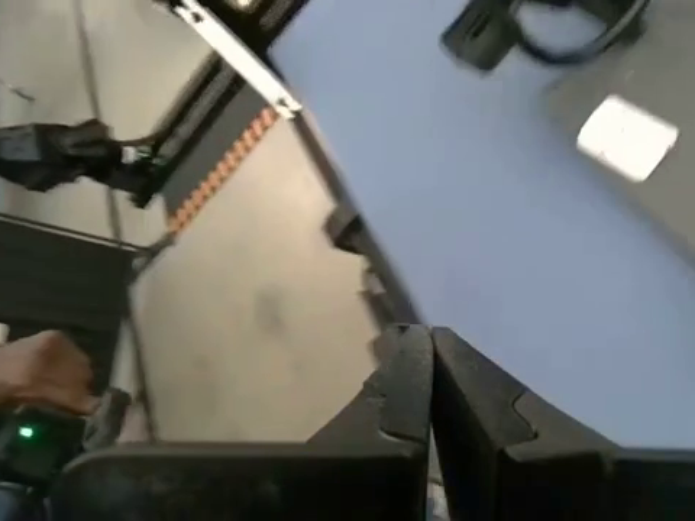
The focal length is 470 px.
Along the optical axis, what's the offset from the spot at (640, 246) to the spot at (270, 278) (inches)?
By about 58.4 inches.
Along the optical axis, what's the offset from the spot at (614, 269) to the spot at (340, 222) (inches)?
By about 6.1 inches.
Along the optical axis, what's the offset from the spot at (561, 258) to the spot at (319, 416) (inches)?
By about 46.7 inches.
Report the depth value at the spot at (637, 198). Answer in inches.
I'd say 10.8 inches.
what's the real distance the spot at (637, 198) to the spot at (640, 246)
Answer in inches.
It comes to 1.2 inches.
If I drew a straight line from the spot at (614, 269) to the spot at (319, 416), how long would it be (inches)?
They're about 52.2 inches apart.
